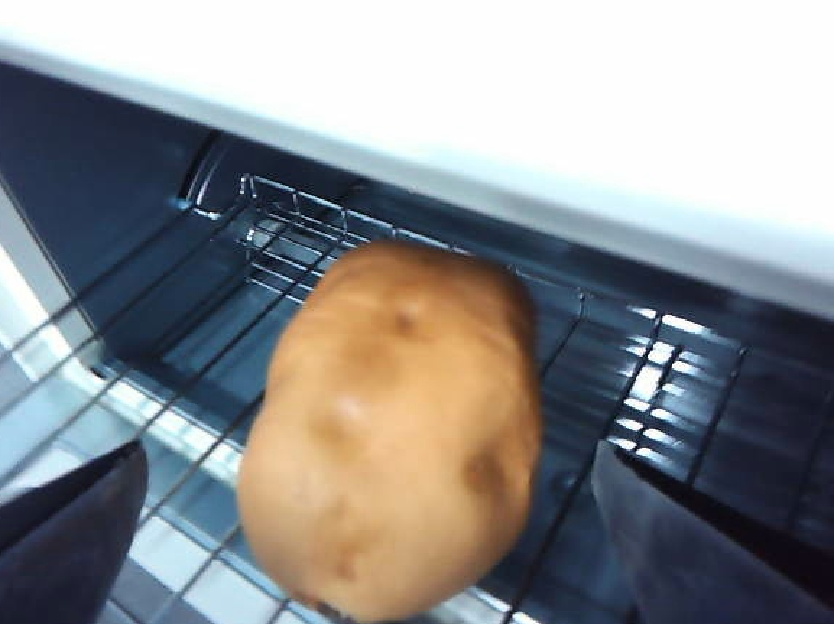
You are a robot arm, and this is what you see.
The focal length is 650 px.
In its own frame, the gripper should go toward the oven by 0.020 m right and 0.068 m up.
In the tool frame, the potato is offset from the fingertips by 0.002 m right, 0.013 m up and 0.010 m back.
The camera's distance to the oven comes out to 0.075 m.
